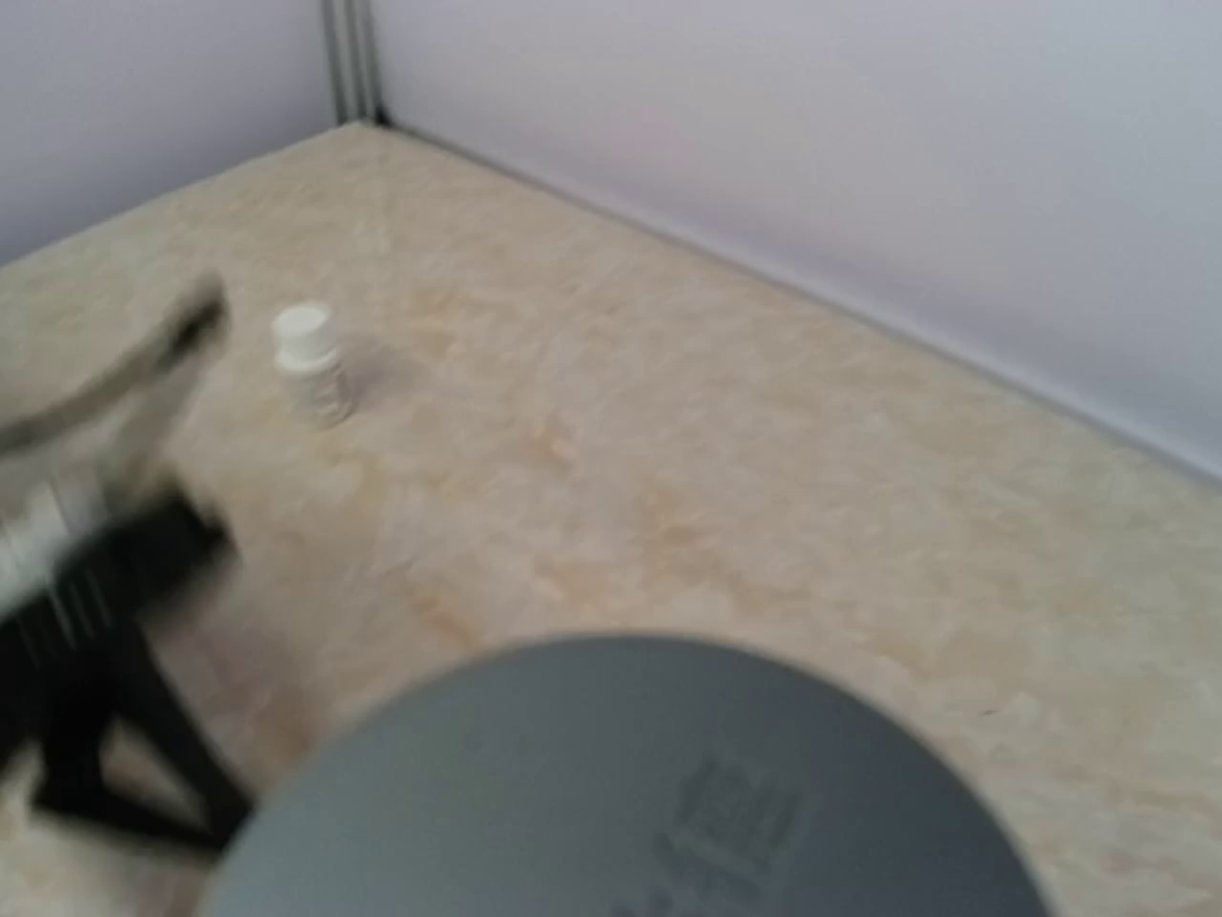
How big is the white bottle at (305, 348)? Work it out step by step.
True size: about 6.4 cm
Edge pixels: (295, 306), (325, 424)
Size in pixels = sqrt((325 - 295)^2 + (424 - 306)^2) = 122 px
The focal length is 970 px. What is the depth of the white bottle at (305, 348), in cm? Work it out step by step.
Distance from the camera = focal length * true size / size in pixels = 970 * 6.4 / 122 = 50.9 cm
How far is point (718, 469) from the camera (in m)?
0.483
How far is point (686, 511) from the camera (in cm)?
45.8
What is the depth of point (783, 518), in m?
0.455
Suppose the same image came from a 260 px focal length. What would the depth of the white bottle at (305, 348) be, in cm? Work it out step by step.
Distance from the camera = focal length * true size / size in pixels = 260 * 6.4 / 122 = 13.6 cm
